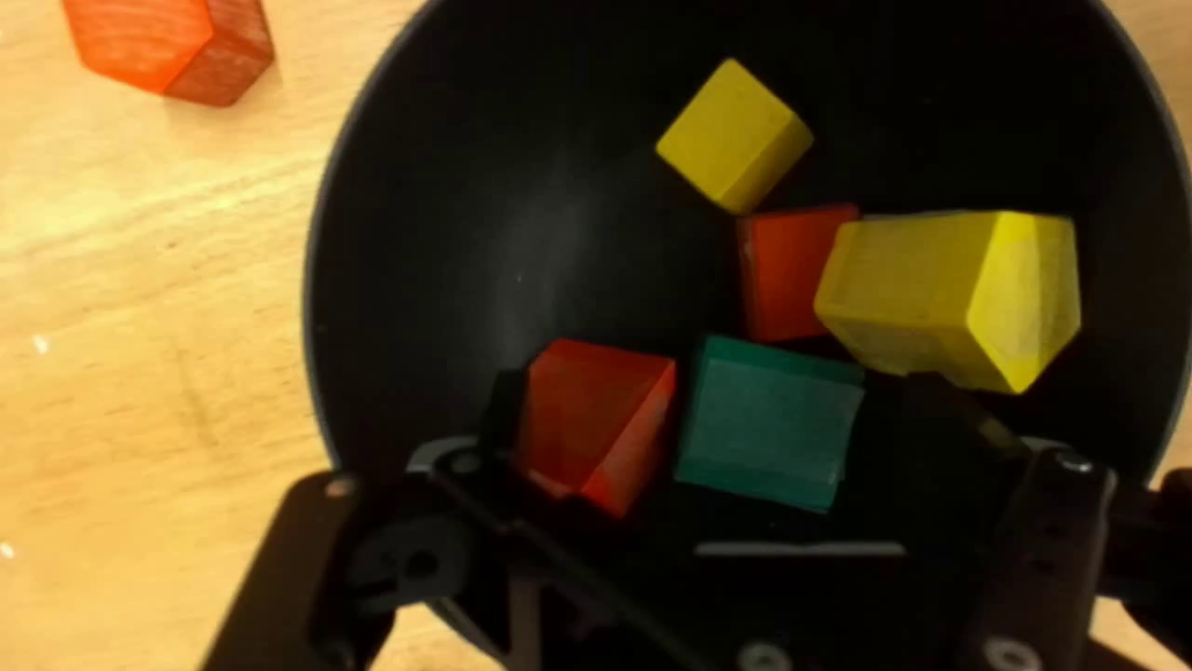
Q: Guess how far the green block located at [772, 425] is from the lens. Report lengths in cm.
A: 17.2 centimetres
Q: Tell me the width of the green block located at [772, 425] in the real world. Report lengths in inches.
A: 1.6 inches
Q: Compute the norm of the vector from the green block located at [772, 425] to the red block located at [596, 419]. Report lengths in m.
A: 0.045 metres
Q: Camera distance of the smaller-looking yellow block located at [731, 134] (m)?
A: 0.167 metres
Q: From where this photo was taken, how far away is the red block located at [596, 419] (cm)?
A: 16.2 centimetres
